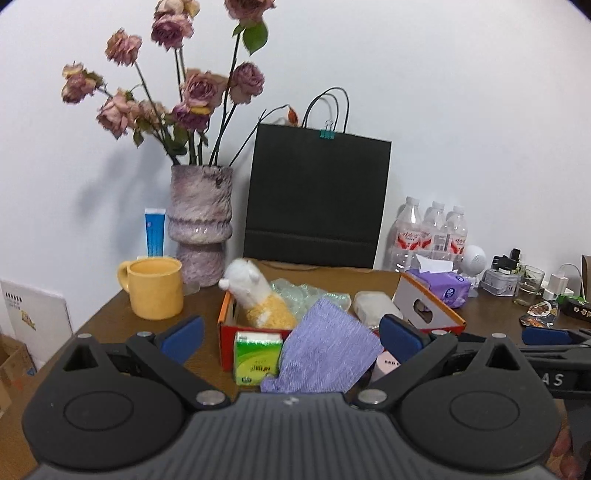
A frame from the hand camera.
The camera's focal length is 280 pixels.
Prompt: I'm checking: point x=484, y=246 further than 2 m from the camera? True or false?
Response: false

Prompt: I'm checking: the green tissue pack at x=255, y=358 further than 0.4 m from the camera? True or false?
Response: false

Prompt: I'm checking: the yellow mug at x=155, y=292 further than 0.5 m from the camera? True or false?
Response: false

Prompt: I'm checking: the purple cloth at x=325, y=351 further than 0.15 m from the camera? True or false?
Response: true

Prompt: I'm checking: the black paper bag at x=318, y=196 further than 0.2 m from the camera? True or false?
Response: true

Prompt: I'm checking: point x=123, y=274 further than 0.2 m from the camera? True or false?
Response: true

